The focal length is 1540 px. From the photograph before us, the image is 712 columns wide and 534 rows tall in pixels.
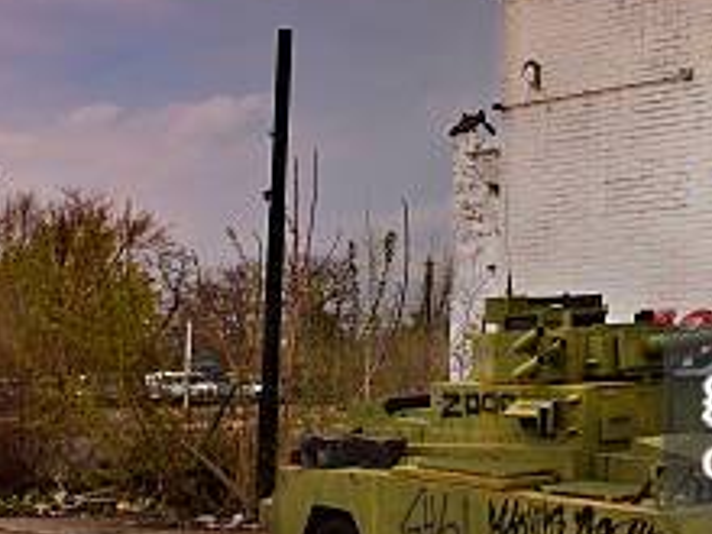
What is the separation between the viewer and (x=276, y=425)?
16.4m

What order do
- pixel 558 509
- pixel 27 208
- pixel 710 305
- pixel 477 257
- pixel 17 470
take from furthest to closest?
pixel 27 208
pixel 17 470
pixel 477 257
pixel 710 305
pixel 558 509

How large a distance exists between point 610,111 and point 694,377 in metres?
5.13

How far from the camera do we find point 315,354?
17377mm

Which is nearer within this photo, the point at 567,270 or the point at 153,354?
the point at 567,270

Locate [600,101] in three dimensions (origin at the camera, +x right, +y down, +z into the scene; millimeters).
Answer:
(2384, -1609, 14874)

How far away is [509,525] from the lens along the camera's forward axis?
30.1ft

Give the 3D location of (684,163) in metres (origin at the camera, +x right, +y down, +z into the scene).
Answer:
(3.01, -0.95, 13.94)

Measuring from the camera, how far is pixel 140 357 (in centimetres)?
1819

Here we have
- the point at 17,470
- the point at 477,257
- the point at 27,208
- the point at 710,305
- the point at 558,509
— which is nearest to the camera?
the point at 558,509

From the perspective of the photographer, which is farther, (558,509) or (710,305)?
(710,305)

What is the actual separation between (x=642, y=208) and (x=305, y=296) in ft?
14.4

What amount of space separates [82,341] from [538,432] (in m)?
9.97

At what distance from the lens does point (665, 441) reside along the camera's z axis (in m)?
9.00

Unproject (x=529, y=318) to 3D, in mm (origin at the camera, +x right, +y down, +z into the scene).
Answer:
(1184, 353, 10495)

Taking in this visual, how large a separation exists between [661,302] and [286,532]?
15.2 feet

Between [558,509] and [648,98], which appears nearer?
[558,509]

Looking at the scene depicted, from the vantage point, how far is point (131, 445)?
59.8 ft

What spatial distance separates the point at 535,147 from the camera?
15.5m

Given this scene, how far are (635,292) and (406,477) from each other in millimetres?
4903

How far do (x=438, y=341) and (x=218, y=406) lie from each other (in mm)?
2881

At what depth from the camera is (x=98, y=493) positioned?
1879 centimetres

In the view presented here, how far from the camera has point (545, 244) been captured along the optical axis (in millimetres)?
15446
